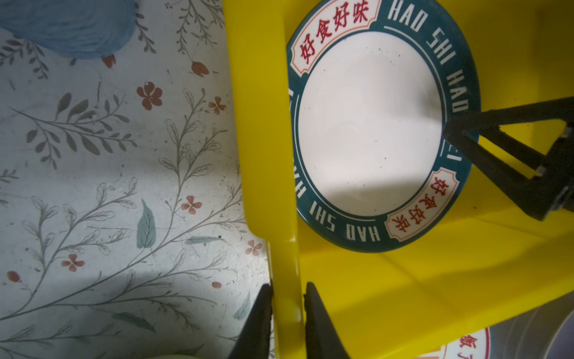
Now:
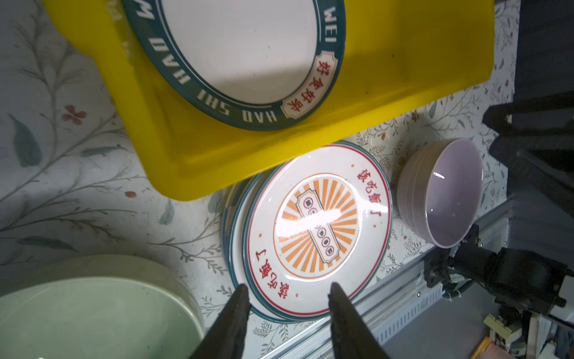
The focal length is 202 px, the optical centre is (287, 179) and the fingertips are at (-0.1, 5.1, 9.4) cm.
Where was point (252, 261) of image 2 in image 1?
out of view
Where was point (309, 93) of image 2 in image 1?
[419, 212]
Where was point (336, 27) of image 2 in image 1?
[463, 146]
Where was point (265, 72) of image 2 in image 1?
[376, 183]
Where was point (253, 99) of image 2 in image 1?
[358, 211]
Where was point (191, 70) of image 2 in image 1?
[308, 181]
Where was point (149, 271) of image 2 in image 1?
out of view
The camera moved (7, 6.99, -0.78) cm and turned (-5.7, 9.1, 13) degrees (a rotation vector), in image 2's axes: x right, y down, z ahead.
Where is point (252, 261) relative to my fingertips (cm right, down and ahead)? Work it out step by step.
In image 1: out of view, so can't triangulate
Estimated depth ≈ 20.4 cm
Right of the camera ≈ -3.5 cm
Down from the camera ≈ 7.7 cm
Offset = (right, down, depth) - fingertips = (-3.5, 7.7, 20.4) - (-0.1, 5.1, 9.4) = (-3.4, 2.6, 11.0) cm
Is that point where the fingertips would close? no
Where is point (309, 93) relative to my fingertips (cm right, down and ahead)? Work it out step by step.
In image 1: (419, 212)
Lens distortion: small, but non-square pixels can throw off triangulation
Estimated depth ≈ 21.7 cm
Right of the camera ≈ 2.4 cm
Down from the camera ≈ -8.6 cm
Offset = (right, down, depth) - fingertips = (2.4, -8.6, 21.7) - (-0.1, 5.1, 9.4) = (2.5, -13.7, 12.3) cm
Is that point where the fingertips would close? no
